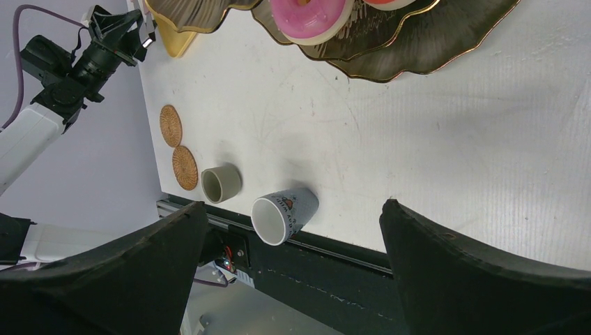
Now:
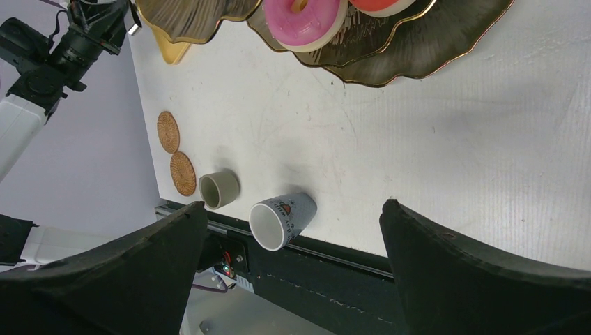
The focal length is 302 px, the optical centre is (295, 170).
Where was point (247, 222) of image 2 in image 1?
[248, 217]
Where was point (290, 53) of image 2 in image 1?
[295, 46]
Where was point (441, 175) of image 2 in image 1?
[445, 172]
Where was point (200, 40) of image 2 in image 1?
[206, 29]
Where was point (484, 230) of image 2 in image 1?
[486, 228]
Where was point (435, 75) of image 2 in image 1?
[440, 71]
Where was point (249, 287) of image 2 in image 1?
[249, 282]
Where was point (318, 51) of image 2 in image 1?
[323, 45]
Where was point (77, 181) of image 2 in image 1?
[79, 174]
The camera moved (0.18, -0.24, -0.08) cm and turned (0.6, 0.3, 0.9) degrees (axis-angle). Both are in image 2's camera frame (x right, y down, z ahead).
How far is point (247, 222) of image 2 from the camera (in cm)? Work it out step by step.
In image 1: (248, 217)
Lens distortion: small
Corrected for the turn = (248, 217) rotated by (-0.6, -0.3, -0.9) degrees = (247, 221)
Disparity in y = 221 − 222 = -1 px, too small to triangulate
Estimated depth ≈ 59.1 cm
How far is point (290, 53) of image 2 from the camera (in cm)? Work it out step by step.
In image 1: (295, 46)
Lens distortion: small
Corrected for the turn = (295, 46) rotated by (-0.6, -0.3, -0.9) degrees = (292, 50)
Disparity in y = 50 − 53 = -3 px, too small to triangulate
Estimated depth ≈ 43.0 cm
